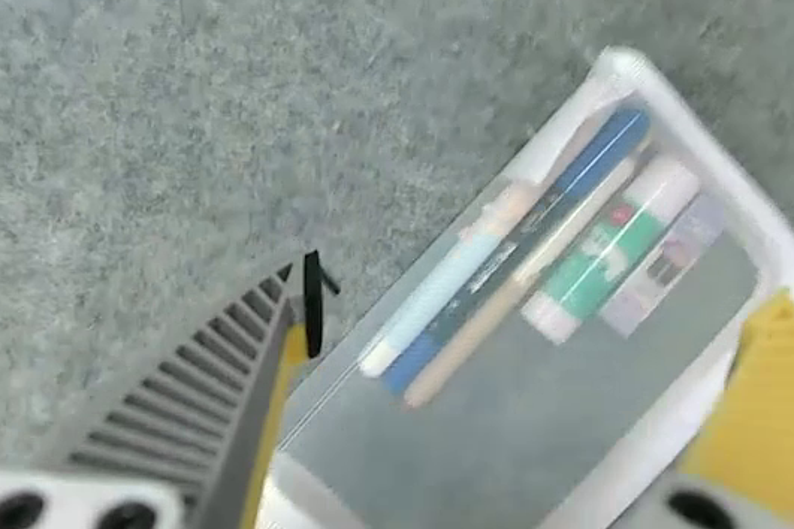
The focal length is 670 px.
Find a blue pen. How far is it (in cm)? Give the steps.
Pixel: (622, 133)
Edges: (365, 373), (644, 113)
Size in pixels = sqrt((644 - 365)^2 + (373 - 113)^2) = 381 px
Actual size: about 14.4 cm
Depth = focal length * actual size / size in pixels = 670 * 14.4 / 381 = 25.3 cm
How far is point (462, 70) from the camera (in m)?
0.248
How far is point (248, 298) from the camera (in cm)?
11.2
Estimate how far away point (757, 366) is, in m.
0.096
